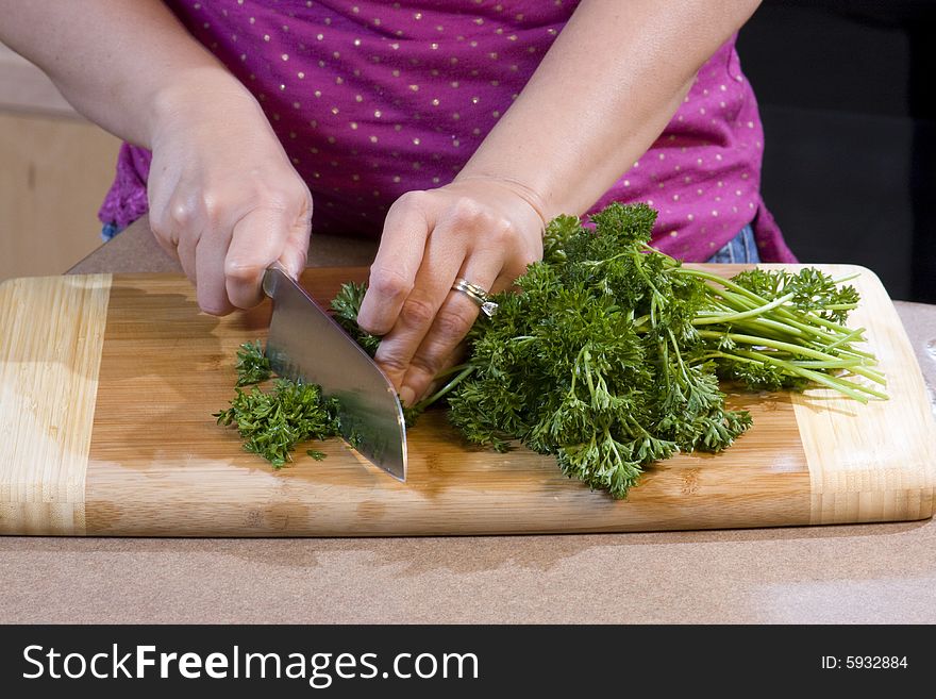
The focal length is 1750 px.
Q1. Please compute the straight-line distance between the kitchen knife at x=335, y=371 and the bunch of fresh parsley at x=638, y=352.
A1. 16.1cm

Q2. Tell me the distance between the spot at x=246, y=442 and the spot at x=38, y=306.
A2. 19.4cm

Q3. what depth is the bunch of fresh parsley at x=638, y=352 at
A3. 88.9cm

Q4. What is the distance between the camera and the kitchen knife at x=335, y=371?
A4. 92.5cm

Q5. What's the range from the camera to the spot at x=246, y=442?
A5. 93.1cm

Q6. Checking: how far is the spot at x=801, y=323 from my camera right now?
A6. 97.1cm

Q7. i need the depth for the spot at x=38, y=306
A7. 104.5cm

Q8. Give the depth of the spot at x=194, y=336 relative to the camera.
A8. 102.3cm

